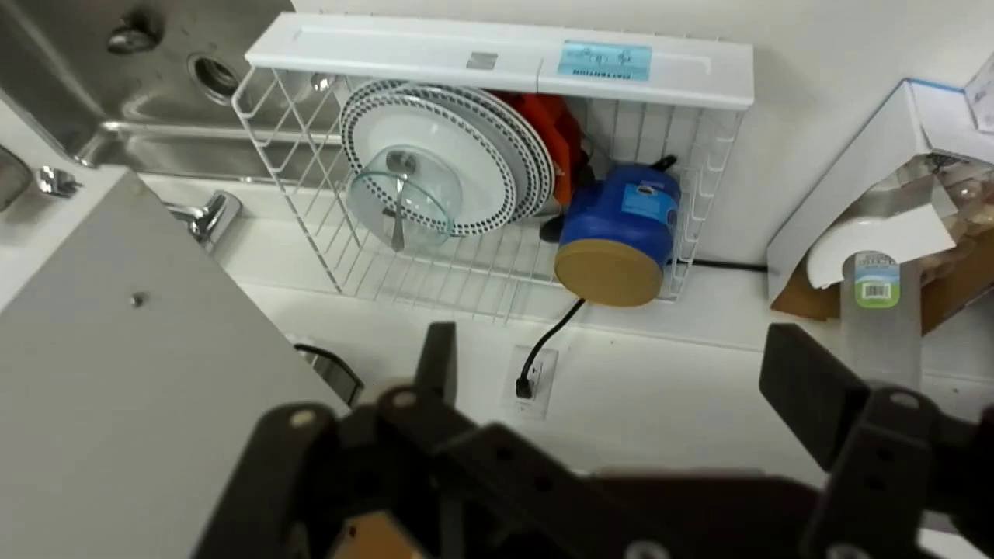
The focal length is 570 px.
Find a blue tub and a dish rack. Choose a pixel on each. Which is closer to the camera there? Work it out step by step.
Blue tub: at (620, 224), depth ≈ 75.4 cm
Dish rack: at (498, 57), depth ≈ 62.7 cm
Depths: 62.7 < 75.4
Answer: dish rack
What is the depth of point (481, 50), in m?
0.64
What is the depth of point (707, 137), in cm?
75.1
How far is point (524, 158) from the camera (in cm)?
74.2
